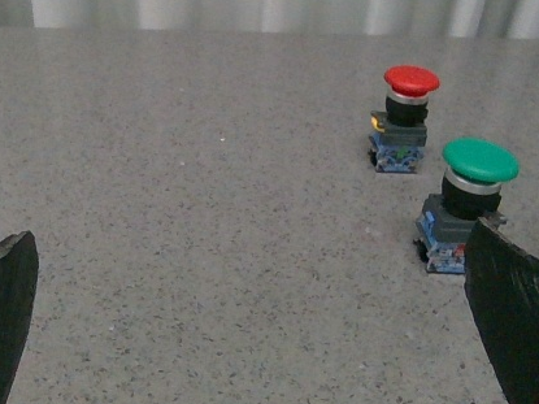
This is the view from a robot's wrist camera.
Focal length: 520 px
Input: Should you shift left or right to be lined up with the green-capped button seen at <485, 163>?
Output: right
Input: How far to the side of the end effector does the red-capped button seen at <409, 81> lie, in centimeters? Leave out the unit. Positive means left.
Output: -14.1
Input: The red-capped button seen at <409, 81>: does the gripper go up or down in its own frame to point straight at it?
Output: down
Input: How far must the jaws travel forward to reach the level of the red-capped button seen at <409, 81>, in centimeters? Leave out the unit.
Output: 25.3
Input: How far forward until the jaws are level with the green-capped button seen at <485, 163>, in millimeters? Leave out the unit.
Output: 157
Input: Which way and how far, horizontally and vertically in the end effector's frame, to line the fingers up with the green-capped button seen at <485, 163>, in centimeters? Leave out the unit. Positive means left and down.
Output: (-14.9, 8.7)
